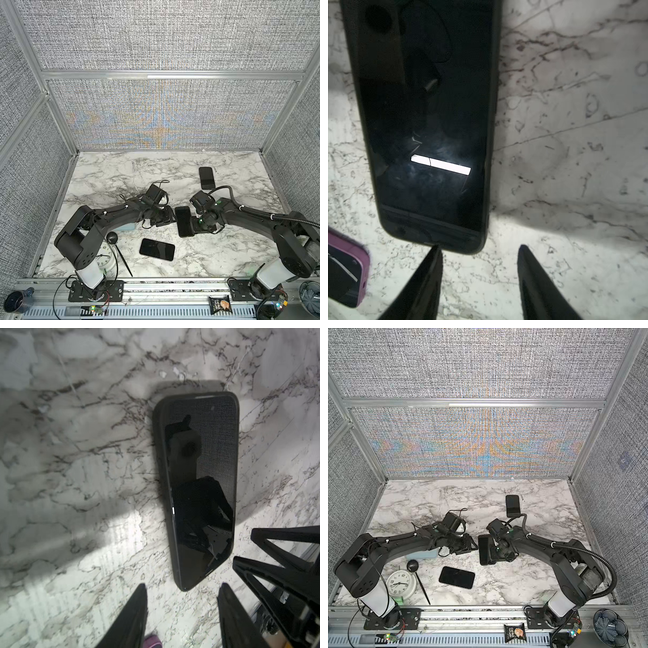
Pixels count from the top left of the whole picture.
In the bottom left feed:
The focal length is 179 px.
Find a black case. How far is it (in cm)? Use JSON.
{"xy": [158, 439], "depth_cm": 10.9}
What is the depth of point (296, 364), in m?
0.20
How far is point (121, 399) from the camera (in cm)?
9.6
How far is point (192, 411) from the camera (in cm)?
11.5
